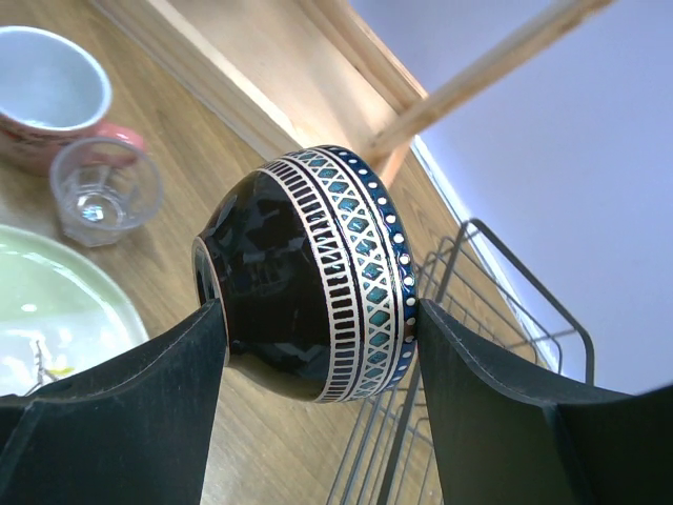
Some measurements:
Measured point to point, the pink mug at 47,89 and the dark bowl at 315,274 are 27.4 cm apart.
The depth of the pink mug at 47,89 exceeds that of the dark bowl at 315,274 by 15.0 cm.
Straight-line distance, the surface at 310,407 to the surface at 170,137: 28.0 cm.
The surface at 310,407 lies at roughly 38.2 cm from the camera.
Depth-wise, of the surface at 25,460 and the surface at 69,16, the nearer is the surface at 25,460.
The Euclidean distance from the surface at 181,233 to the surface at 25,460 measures 32.0 cm.
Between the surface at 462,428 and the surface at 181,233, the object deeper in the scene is the surface at 181,233.
